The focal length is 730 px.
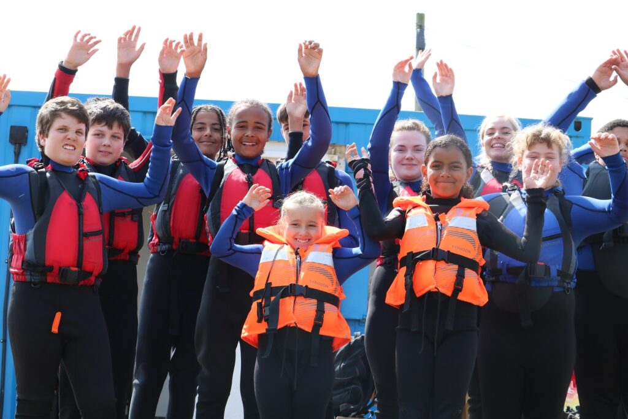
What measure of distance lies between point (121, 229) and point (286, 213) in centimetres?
130

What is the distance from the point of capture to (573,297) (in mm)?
4227

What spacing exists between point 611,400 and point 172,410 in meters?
2.81

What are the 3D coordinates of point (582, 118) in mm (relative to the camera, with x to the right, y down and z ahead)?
(2921, -986, 7887)

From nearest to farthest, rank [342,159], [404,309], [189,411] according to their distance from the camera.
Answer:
[404,309] < [189,411] < [342,159]

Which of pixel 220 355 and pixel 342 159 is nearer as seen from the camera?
pixel 220 355

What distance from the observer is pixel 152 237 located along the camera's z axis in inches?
207

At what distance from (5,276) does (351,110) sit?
385 cm

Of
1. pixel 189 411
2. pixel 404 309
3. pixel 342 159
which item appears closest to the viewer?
pixel 404 309

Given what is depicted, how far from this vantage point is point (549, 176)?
4109 mm

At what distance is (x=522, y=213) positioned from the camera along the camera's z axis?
4293 millimetres

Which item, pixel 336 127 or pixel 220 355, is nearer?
pixel 220 355

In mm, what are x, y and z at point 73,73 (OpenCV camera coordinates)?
(-1670, -943, 5051)

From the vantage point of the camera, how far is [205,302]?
4578mm

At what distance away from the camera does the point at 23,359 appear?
13.1 feet

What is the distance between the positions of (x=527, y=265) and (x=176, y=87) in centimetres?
259

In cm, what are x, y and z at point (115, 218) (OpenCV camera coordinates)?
(-135, 6, 494)

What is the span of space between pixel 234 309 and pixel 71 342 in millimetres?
1001

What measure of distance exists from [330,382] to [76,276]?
5.07 ft

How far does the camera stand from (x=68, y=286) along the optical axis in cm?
413

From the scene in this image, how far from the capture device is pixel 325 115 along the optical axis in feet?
15.6

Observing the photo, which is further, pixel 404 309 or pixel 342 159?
pixel 342 159

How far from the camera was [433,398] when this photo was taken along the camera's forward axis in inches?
152
